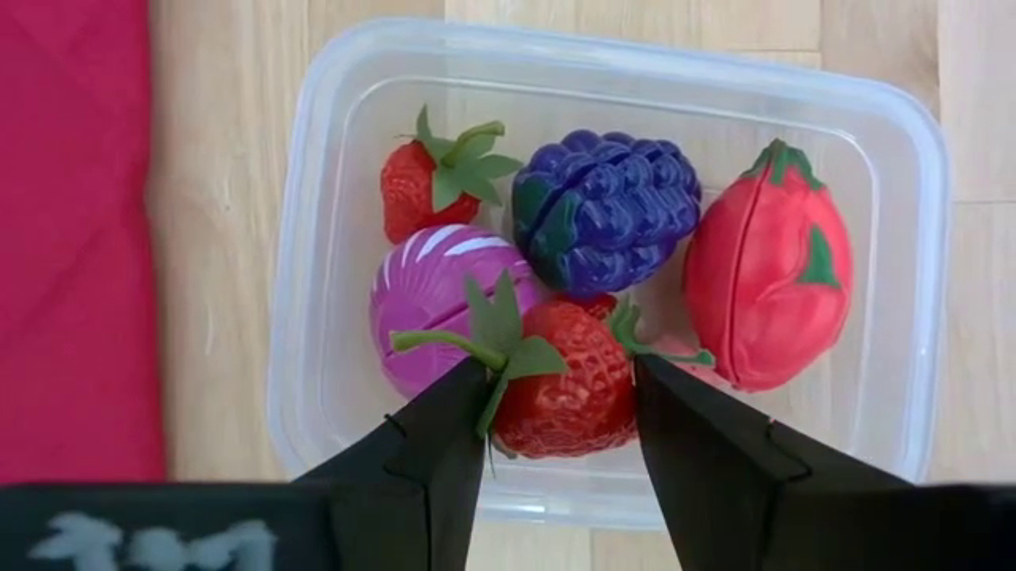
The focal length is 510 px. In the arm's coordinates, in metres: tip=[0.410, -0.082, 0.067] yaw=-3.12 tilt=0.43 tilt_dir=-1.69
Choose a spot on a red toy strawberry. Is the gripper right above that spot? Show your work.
Red toy strawberry: at (556, 354)
Spot straight below the gripper: (559, 375)
Offset right in the picture ≈ -0.004 m
Offset up in the picture ≈ 0.005 m
Picture right, in the arm's axes = (cos(yaw), sin(yaw)) = (cos(-3.12), sin(-3.12)) = (-1.000, -0.022)
Picture up, in the arm's axes = (-sin(yaw), cos(yaw)) = (0.022, -1.000)
Move = offset right × picture right + offset up × picture up = -0.004 × (-1.000, -0.022) + 0.005 × (0.022, -1.000) = (0.004, -0.005) m
New position = tip + move = (0.410, -0.082) + (0.004, -0.005) = (0.414, -0.087) m
Distance to move = √(0.004² + (-0.005)²) = 0.006 m
Lined up (within 0.02 m)? 0.006 < 0.02, so yes
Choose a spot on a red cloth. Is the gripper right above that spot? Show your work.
Red cloth: at (80, 359)
Spot straight below the gripper: (559, 375)
Offset right in the picture ≈ -0.147 m
Offset up in the picture ≈ -0.003 m
Picture right, in the arm's axes = (cos(yaw), sin(yaw)) = (cos(-3.12), sin(-3.12)) = (-1.000, -0.022)
Picture up, in the arm's axes = (-sin(yaw), cos(yaw)) = (0.022, -1.000)
Move = offset right × picture right + offset up × picture up = -0.147 × (-1.000, -0.022) + (-0.003) × (0.022, -1.000) = (0.147, 0.006) m
New position = tip + move = (0.410, -0.082) + (0.147, 0.006) = (0.557, -0.076) m
Distance to move = √(0.147² + 0.006²) = 0.147 m
Lined up (within 0.02 m)? 0.147 ≥ 0.02, so no
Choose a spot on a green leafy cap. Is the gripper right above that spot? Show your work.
Green leafy cap: at (470, 167)
Spot straight below the gripper: (559, 375)
Offset right in the picture ≈ -0.020 m
Offset up in the picture ≈ 0.055 m
Picture right, in the arm's axes = (cos(yaw), sin(yaw)) = (cos(-3.12), sin(-3.12)) = (-1.000, -0.022)
Picture up, in the arm's axes = (-sin(yaw), cos(yaw)) = (0.022, -1.000)
Move = offset right × picture right + offset up × picture up = -0.020 × (-1.000, -0.022) + 0.055 × (0.022, -1.000) = (0.021, -0.055) m
New position = tip + move = (0.410, -0.082) + (0.021, -0.055) = (0.431, -0.137) m
Distance to move = √(0.021² + (-0.055)²) = 0.059 m
Lined up (within 0.02 m)? 0.059 ≥ 0.02, so no
